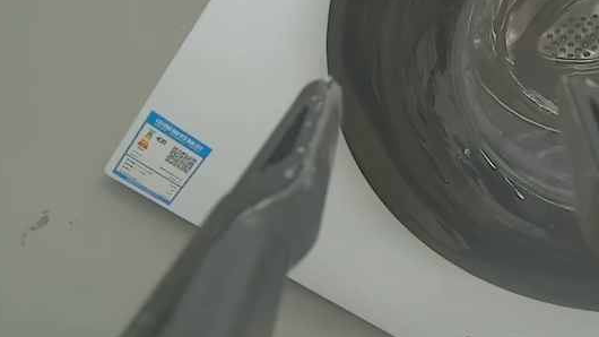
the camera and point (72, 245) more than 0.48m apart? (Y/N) Y
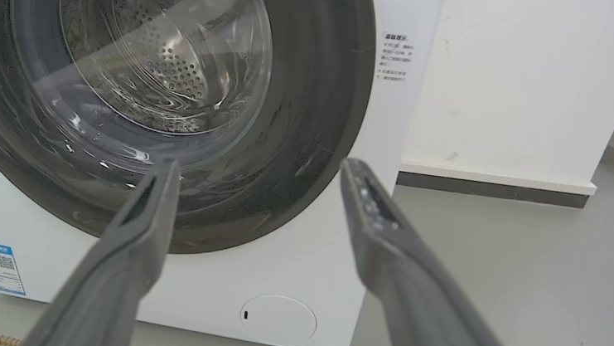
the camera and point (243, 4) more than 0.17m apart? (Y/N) Y
